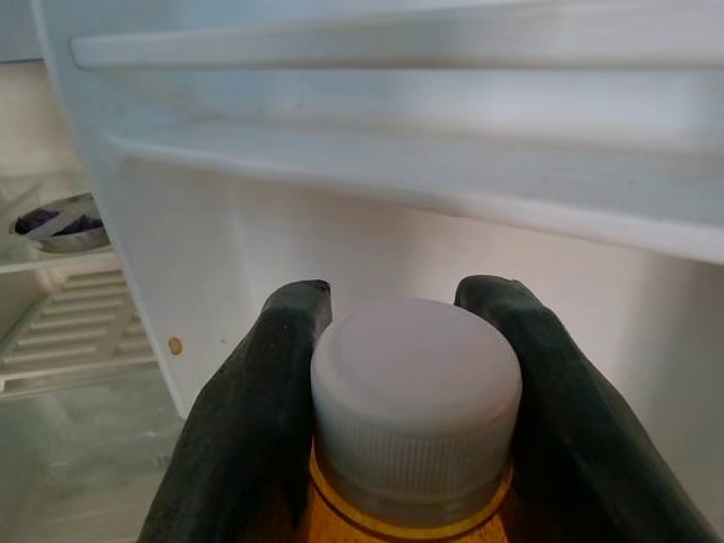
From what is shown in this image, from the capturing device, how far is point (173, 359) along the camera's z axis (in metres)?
0.331

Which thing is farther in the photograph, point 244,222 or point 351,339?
point 244,222

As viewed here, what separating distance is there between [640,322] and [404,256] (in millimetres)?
113

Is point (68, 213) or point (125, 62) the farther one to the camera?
point (68, 213)

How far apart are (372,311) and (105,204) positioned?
25.2cm

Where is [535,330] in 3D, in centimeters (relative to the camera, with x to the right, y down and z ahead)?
(2.6, 1.0, 6.8)

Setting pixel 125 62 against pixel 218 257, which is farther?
pixel 218 257

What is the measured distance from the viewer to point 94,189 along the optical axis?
0.864 ft

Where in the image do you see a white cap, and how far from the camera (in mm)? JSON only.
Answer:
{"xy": [415, 389], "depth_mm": 58}

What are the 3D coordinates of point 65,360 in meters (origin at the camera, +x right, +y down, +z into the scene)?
(-0.391, 0.124, 0.603)

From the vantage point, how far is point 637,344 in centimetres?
19.2

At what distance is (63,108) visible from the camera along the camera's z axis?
0.241m

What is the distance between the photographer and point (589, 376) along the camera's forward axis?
0.200 feet

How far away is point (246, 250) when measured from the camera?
13.19 inches

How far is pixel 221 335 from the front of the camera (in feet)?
1.158

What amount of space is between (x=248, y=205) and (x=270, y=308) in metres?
0.247

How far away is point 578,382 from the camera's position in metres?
0.059
